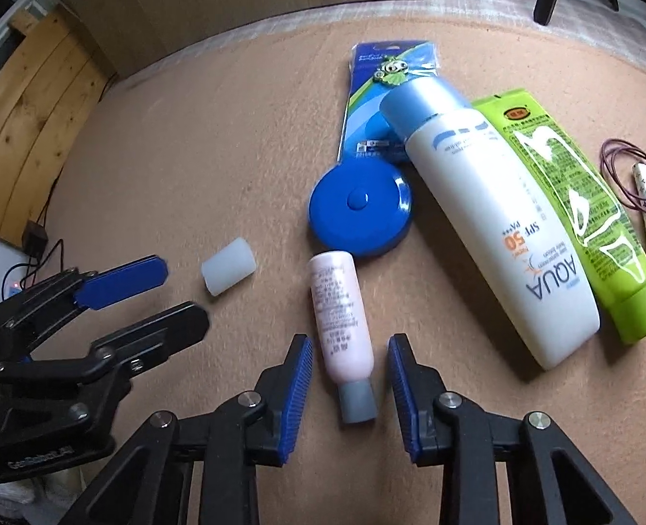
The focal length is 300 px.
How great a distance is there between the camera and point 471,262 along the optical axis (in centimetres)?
12.4

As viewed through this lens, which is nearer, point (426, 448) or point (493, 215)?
point (426, 448)

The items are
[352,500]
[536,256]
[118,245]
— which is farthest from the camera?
[118,245]

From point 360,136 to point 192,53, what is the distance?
33.1 centimetres

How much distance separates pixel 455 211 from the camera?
0.111 m

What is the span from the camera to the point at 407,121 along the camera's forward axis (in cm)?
12.3

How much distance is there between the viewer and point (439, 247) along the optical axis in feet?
0.429

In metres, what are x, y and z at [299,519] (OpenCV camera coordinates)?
(-0.016, 0.136, 0.115)

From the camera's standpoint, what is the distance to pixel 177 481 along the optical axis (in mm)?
56

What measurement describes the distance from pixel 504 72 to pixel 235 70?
0.772ft

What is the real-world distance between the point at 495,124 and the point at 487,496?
162 mm

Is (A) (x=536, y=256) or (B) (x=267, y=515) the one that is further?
(B) (x=267, y=515)

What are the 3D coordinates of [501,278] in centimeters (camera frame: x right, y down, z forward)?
(6.6, 0.6, 9.8)

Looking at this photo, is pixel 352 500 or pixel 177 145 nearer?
pixel 352 500

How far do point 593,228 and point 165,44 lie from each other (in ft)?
1.790

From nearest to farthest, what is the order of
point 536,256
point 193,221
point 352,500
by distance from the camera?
point 536,256, point 352,500, point 193,221

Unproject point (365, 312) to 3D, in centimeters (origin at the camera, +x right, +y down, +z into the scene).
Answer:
(1.9, 2.3, 13.6)

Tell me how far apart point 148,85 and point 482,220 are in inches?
17.99

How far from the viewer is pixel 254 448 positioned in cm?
6.5

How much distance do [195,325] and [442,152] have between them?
128 millimetres

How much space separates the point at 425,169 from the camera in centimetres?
11.9

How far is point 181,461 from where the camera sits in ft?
0.206

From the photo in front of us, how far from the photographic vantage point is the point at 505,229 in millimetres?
97
